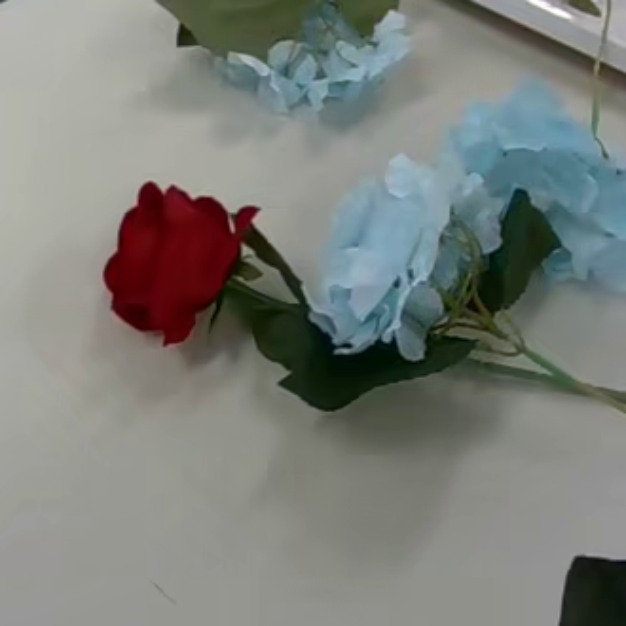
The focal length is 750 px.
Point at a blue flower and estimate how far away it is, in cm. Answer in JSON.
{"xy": [380, 260], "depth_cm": 35.2}
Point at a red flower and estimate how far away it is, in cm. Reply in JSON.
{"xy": [171, 257], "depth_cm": 37.7}
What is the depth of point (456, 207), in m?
0.39
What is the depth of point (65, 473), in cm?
35.9
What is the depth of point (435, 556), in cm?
35.1
